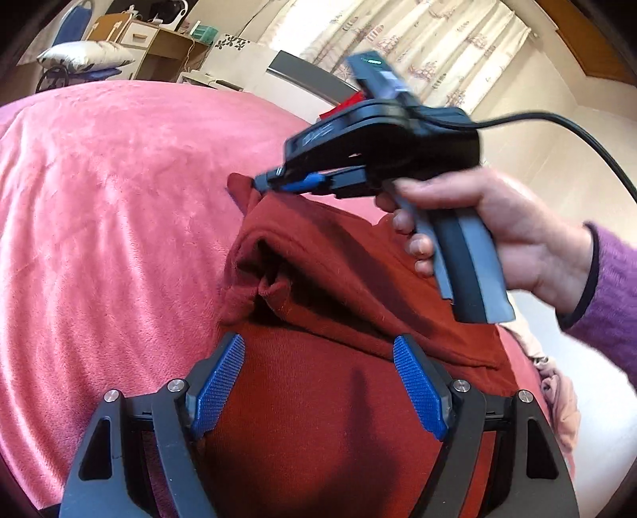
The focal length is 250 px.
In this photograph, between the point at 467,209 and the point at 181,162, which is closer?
the point at 467,209

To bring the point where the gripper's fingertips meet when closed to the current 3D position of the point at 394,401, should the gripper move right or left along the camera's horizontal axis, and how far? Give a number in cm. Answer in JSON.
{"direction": "right", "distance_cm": 5.3}

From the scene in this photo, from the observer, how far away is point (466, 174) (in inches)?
4.00

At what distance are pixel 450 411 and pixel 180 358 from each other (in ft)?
0.37

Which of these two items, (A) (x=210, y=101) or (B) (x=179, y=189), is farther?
(A) (x=210, y=101)

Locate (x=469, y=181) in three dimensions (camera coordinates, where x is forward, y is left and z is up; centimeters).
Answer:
(10.0, -7.6, 4.4)

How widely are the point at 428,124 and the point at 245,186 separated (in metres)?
0.16

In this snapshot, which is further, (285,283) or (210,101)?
(210,101)

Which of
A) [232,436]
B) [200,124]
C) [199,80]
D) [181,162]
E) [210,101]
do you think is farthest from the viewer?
[199,80]

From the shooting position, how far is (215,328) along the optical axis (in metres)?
0.12

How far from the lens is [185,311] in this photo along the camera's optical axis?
116 millimetres

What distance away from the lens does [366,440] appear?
11.6 centimetres

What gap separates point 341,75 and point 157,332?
6.465 feet

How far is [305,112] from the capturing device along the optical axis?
153.4cm

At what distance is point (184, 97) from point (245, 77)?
1472 millimetres

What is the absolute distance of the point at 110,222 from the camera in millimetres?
110

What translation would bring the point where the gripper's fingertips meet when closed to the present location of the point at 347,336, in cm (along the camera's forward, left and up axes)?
(3.0, -2.0, -0.9)

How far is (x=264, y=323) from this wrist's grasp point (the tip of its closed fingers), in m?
0.03

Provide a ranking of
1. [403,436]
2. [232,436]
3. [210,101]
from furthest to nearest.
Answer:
[210,101] > [403,436] > [232,436]

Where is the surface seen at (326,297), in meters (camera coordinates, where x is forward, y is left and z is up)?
(0.163, -0.006, -0.018)

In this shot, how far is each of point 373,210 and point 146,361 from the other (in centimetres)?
43.3

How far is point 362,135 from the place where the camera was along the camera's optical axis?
9.9 cm

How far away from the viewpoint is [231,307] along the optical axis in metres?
0.13

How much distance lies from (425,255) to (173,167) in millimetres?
212

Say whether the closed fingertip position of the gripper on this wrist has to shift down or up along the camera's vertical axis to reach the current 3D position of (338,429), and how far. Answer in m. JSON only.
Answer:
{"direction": "down", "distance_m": 0.053}

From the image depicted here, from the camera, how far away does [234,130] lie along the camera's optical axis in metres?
0.36

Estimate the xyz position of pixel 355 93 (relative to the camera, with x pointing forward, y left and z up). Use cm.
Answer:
(143.4, -27.3, 128.9)
